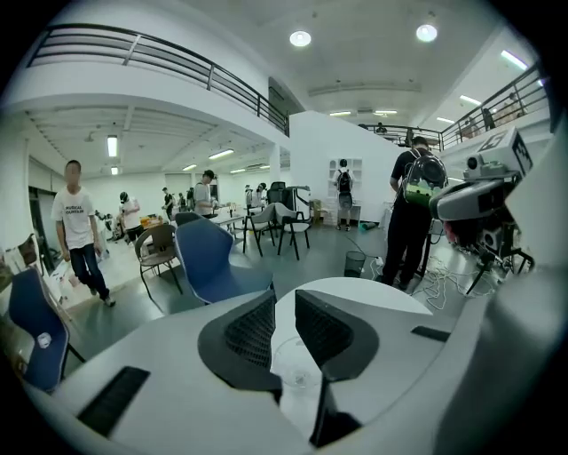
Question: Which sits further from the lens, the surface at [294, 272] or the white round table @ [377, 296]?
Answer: the surface at [294, 272]

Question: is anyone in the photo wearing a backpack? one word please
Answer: yes

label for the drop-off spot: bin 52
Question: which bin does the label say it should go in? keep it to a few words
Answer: bin 52

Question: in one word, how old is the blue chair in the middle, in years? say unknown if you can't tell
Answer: unknown

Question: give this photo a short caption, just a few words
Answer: people in a busy white-walled workspace

